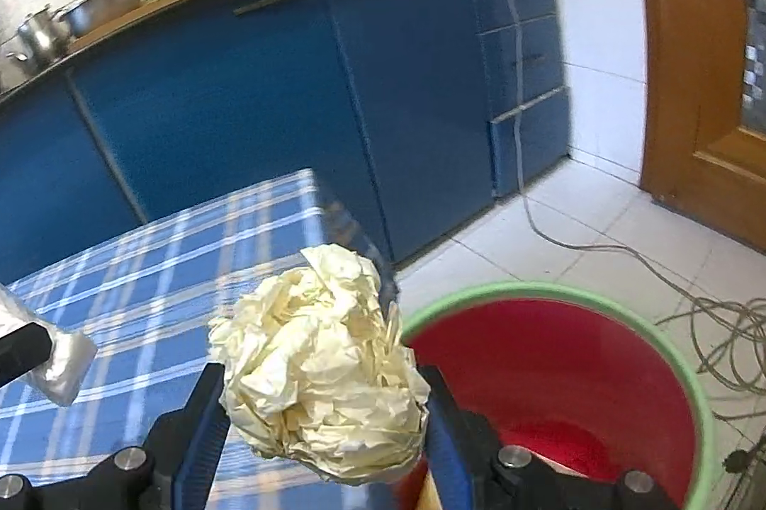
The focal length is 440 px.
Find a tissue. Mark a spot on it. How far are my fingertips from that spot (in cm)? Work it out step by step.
Where the fingertips would meet: at (328, 382), depth: about 12.9 cm
Tissue: at (323, 387), depth: about 9.5 cm
Forward = object depth - fingertip depth = 9.5 - 12.9 = -3.4 cm
Right of the fingertips: about -0.1 cm
Down from the fingertips: about -0.8 cm
Straight-line distance = sqrt(forward^2 + right^2 + down^2) = sqrt((-3.4)^2 + (-0.1)^2 + (-0.8)^2) = 3.5 cm
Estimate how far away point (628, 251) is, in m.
0.922
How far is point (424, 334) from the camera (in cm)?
30.7
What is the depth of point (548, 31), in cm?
99.9
